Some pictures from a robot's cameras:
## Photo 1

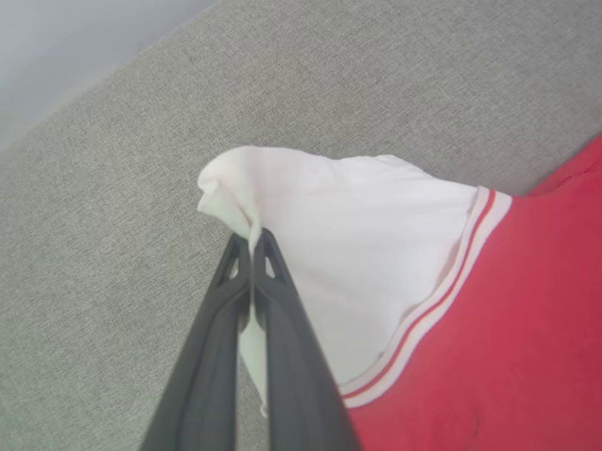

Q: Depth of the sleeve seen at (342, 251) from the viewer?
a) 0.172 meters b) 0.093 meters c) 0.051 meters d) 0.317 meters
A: a
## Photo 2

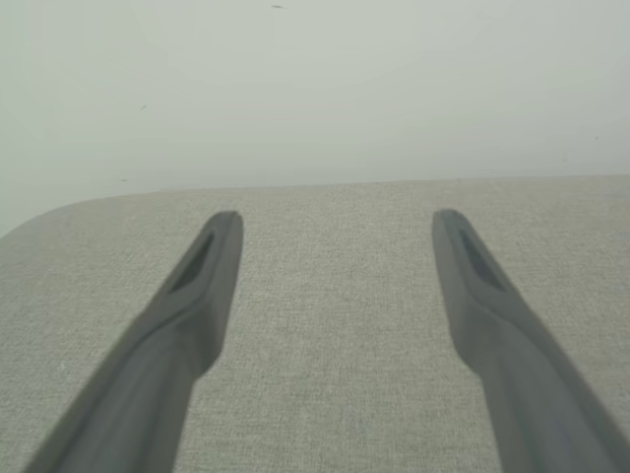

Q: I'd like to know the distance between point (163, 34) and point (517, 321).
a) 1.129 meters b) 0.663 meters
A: b
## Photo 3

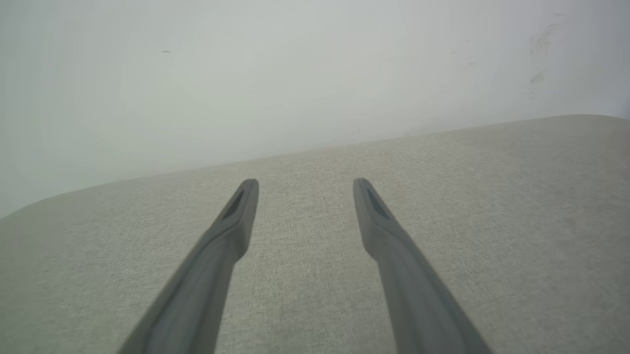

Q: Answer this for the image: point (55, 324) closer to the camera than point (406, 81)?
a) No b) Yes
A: b
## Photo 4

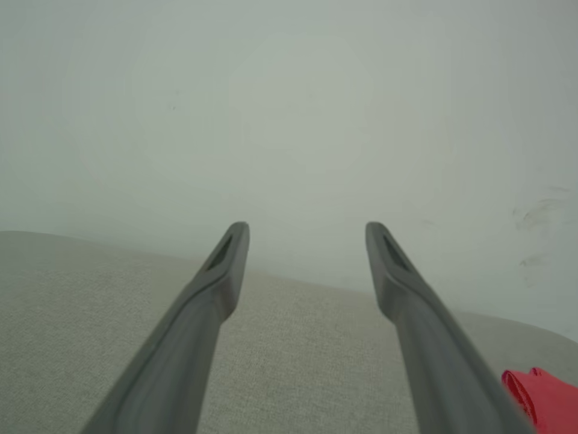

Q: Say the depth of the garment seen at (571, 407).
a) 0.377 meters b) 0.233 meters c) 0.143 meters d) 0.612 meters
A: b
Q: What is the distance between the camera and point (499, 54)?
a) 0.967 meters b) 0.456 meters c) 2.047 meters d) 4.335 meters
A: b
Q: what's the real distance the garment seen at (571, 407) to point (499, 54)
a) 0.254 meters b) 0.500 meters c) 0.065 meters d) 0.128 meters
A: b
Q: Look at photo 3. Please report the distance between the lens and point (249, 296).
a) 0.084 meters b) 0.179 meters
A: b
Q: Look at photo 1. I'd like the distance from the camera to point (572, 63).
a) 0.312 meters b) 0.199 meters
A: b
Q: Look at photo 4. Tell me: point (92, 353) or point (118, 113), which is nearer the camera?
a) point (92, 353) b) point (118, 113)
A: a
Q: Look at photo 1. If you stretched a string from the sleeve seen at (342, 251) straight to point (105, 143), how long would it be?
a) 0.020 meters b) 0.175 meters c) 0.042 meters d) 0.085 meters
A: b
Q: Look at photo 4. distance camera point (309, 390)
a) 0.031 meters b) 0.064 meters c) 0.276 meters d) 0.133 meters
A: c
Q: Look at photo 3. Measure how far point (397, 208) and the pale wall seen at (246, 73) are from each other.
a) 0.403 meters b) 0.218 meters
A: a
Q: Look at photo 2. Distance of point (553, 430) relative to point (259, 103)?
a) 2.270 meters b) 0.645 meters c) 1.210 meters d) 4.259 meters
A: b
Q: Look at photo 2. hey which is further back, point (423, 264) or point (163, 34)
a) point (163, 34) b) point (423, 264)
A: a
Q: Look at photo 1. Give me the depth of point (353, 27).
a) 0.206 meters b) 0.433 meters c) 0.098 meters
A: a
